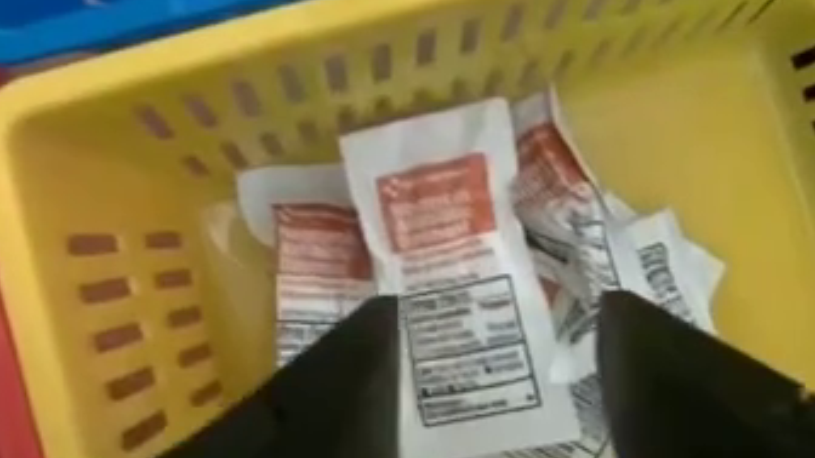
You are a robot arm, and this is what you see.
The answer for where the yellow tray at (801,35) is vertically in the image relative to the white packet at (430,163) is up.
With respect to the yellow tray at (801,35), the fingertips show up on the left side of the frame.
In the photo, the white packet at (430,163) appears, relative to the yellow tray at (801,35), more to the left.
